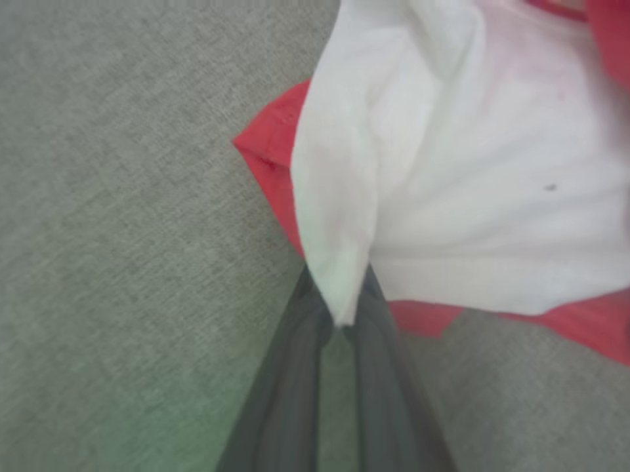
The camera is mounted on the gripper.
* **straight-line distance the garment at x=508, y=216 to the spot at pixel x=579, y=442:** 7cm.
* **the spot at pixel x=29, y=235 camera depth:** 11cm.
* **camera range to the garment at x=508, y=216:** 9cm.
* **direct distance the spot at pixel x=567, y=257–the spot at pixel x=239, y=58:** 12cm.
